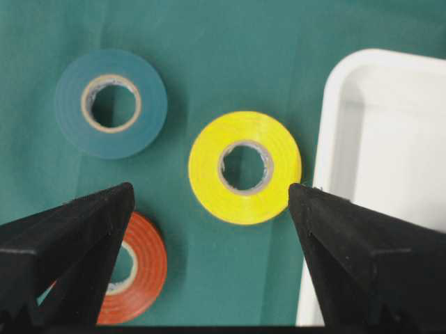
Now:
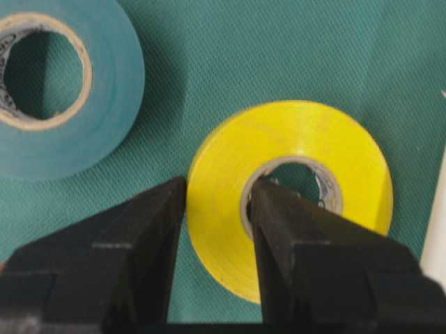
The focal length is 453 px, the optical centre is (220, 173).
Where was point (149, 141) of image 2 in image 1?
[169, 140]
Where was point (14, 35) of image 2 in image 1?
[99, 86]
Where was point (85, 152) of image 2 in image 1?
[137, 143]
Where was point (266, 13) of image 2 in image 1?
[230, 71]
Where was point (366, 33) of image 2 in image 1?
[285, 79]
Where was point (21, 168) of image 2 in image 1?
[105, 152]
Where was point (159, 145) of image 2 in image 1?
[174, 142]
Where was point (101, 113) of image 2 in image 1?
[145, 123]
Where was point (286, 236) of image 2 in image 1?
on the gripper
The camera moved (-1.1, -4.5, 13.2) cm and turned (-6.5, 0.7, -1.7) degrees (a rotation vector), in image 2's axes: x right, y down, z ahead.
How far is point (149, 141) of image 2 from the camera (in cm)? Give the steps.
In image 1: (169, 140)
Lens distortion: small
With the camera's turn undone = (169, 140) rotated by (6.5, -0.7, 1.7) degrees = (164, 86)
Parallax in y = 86 − 141 = -55 px
Pixels from centre = 86 − 173 = -87 px
Depth = (focal length × move down − pixels from centre × move ahead) ÷ parallax = (453 × (-4.5) − (-87) × 13.2) ÷ (-55) = (-2038.5 − (-1148.4)) ÷ (-55) = -890.1 ÷ (-55) = 16.2 cm
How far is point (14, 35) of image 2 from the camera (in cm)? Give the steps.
In image 1: (99, 86)
Lens distortion: small
With the camera's turn undone = (99, 86) rotated by (6.5, -0.7, 1.7) degrees = (93, 27)
Parallax in x = 93 − 14 = 79 px
Pixels from centre = 93 − 220 = -127 px
Depth = (focal length × move right − pixels from centre × move ahead) ÷ parallax = (453 × (-1.1) − (-127) × 13.2) ÷ 79 = (-498.3 − (-1676.4)) ÷ 79 = 1178.1 ÷ 79 = 14.9 cm
